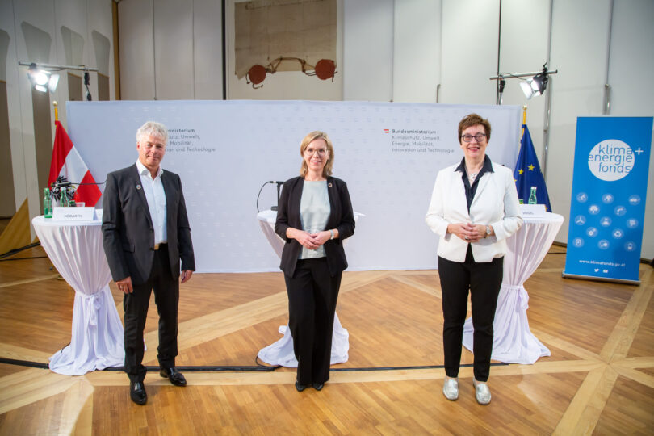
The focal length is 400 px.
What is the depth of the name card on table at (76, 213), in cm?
253.9
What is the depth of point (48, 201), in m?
2.74
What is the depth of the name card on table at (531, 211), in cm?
296.3
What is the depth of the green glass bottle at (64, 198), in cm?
273.8
